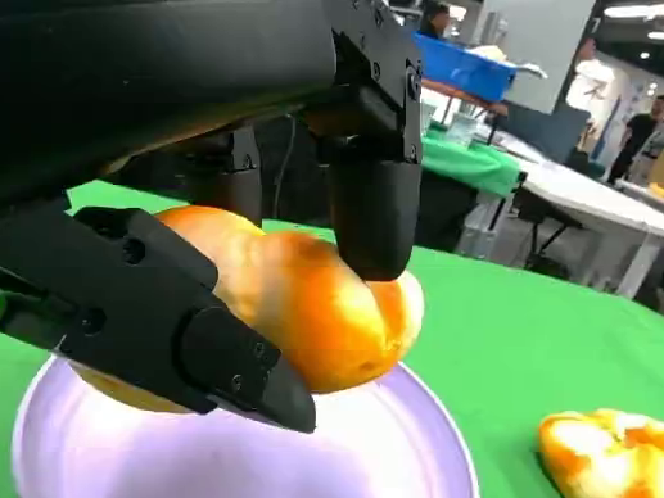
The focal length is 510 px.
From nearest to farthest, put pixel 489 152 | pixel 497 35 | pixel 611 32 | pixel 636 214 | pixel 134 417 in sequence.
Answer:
pixel 134 417, pixel 489 152, pixel 636 214, pixel 497 35, pixel 611 32

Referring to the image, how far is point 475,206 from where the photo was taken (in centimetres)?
96.7

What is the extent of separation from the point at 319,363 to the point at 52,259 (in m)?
0.069

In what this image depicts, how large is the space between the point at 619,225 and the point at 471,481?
1.045m

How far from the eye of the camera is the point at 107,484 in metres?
0.201

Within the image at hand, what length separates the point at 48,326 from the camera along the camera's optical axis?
0.081m

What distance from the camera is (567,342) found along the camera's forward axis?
47.0 centimetres

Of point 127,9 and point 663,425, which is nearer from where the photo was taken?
point 127,9

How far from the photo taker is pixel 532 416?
0.338 m

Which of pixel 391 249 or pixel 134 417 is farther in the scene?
pixel 134 417

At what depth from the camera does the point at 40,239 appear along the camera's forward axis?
76 millimetres

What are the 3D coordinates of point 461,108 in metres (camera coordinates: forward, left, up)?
(1.001, -0.261, 0.285)

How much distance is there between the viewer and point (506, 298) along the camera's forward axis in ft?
1.756

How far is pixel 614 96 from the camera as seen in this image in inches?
198.36

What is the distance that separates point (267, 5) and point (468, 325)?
40.4 centimetres

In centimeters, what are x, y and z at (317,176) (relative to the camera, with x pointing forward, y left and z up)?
(89.5, 2.5, 12.9)

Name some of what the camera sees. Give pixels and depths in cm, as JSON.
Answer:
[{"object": "bread", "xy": [301, 309], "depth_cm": 12.6}, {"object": "plate", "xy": [249, 475], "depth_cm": 22.7}]

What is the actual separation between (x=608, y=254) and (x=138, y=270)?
1.295 m
